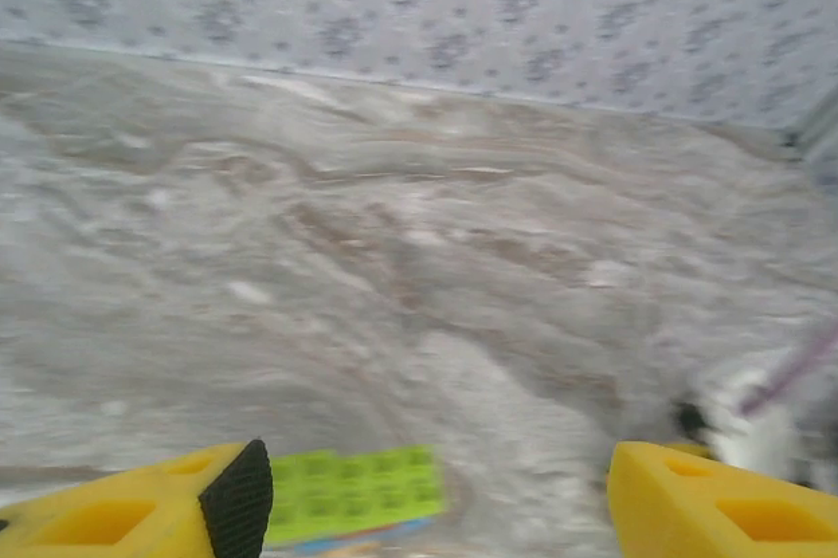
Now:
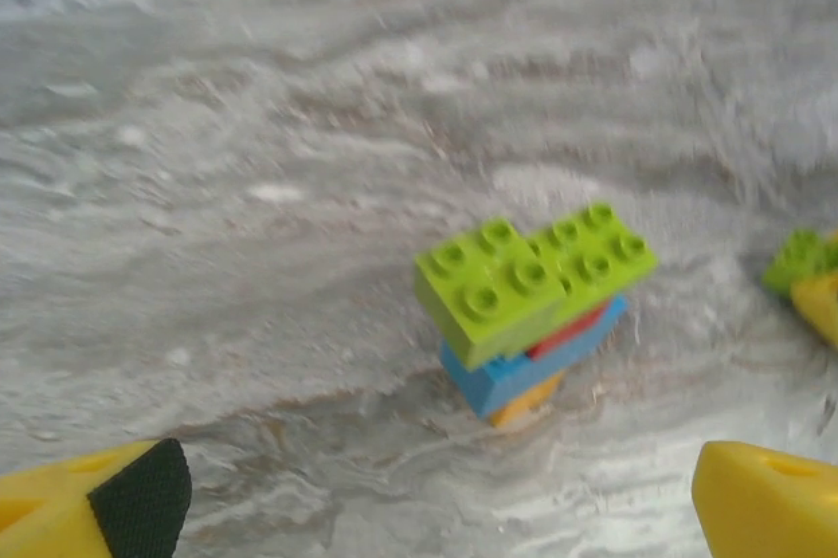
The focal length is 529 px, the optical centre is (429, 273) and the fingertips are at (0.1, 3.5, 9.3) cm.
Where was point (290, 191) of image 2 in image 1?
[259, 293]
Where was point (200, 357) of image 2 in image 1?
[131, 413]
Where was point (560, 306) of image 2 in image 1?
[357, 521]
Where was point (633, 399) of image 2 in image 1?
out of view
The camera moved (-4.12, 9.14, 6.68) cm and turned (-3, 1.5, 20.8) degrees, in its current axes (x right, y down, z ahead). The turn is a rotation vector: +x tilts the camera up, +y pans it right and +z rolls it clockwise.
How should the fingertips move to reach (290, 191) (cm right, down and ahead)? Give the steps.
In image 1: (259, 293)
Lens distortion: small
Without the rotation = (259, 293) rotated by (3, -1.5, -20.8) degrees = (258, 328)
Disparity in y = 328 - 191 = 137 px
Pixels from centre = 328 - 273 = 55 px
Depth = (focal length × move down - pixels from centre × move ahead) / disparity = (529 × 9.14 - 55 × 6.68) / 137 = (4835.06 - 367.4) / 137 = 4467.66 / 137 = 32.6 cm
Right of the camera = (x - centre x) × depth / focal length = (290 - 429) × 32.6 / 529 = -8.6 cm
Down from the camera = (y - centre y) × depth / focal length = (191 - 273) × 32.6 / 529 = -5.1 cm
From the fingertips = (right, down, depth) - fingertips = (-8.6, -5.1, 32.6) - (0.1, 3.5, 9.3) = (-8.7, -8.6, 23.3) cm
Between the fingers? no
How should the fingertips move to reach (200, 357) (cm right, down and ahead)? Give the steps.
In image 1: (131, 413)
Lens distortion: small
Without the rotation = (131, 413) rotated by (3, -1.5, -20.8) degrees = (183, 484)
Disparity in y = 484 - 357 = 127 px
Pixels from centre = 484 - 273 = 211 px
Depth = (focal length × move down - pixels from centre × move ahead) / disparity = (529 × 9.14 - 211 × 6.68) / 127 = (4835.06 - 1409.48) / 127 = 3425.58 / 127 = 27.0 cm
Right of the camera = (x - centre x) × depth / focal length = (200 - 429) × 27.0 / 529 = -11.7 cm
Down from the camera = (y - centre y) × depth / focal length = (357 - 273) × 27.0 / 529 = 4.3 cm
From the fingertips = (right, down, depth) - fingertips = (-11.7, 4.3, 27.0) - (0.1, 3.5, 9.3) = (-11.8, 0.8, 17.7) cm
Between the fingers? no
